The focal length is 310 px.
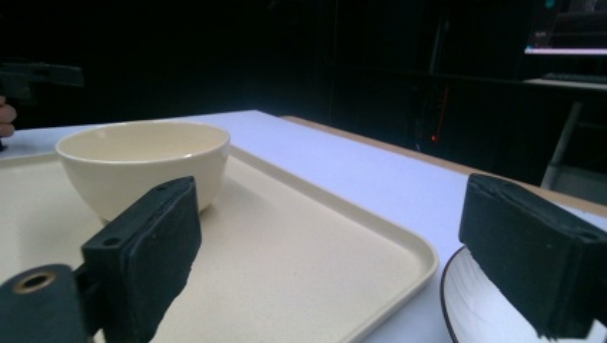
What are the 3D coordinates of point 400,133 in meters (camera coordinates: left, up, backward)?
(-0.487, 0.189, -1.560)

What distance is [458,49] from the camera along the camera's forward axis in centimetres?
161.2

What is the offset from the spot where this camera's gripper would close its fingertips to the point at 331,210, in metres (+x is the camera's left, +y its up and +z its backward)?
(-0.017, -0.029, -0.167)

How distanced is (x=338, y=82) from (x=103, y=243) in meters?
1.600

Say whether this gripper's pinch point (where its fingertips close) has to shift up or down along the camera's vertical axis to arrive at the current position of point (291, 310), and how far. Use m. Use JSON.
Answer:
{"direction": "down", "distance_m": 0.070}

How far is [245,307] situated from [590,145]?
1.728 meters

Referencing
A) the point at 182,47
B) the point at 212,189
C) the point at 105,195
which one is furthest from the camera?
the point at 182,47

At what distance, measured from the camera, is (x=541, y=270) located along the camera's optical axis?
6.8 centimetres

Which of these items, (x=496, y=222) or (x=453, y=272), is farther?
(x=453, y=272)

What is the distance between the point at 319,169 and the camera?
1.262ft

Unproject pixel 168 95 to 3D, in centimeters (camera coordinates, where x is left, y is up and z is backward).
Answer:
(38.7, 22.0, -89.2)

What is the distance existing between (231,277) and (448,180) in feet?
0.938

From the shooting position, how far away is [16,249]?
205mm

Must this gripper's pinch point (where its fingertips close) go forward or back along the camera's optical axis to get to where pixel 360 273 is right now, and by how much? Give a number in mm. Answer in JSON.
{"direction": "forward", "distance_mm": 88}

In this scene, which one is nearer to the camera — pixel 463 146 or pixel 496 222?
pixel 496 222

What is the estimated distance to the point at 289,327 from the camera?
158 mm

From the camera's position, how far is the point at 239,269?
0.655 feet

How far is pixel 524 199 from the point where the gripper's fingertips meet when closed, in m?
0.058

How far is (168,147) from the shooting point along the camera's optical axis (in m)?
0.301

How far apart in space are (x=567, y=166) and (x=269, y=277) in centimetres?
162.1

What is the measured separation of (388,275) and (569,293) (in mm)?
144

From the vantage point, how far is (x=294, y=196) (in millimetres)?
302

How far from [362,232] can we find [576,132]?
1.528 metres

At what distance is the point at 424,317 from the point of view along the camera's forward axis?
174 mm

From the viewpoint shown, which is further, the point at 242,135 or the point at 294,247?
the point at 242,135

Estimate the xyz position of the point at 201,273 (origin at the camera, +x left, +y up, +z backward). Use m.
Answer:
(0.064, -0.064, -0.194)

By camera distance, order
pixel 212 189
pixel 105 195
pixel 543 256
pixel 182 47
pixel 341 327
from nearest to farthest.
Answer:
1. pixel 543 256
2. pixel 341 327
3. pixel 105 195
4. pixel 212 189
5. pixel 182 47
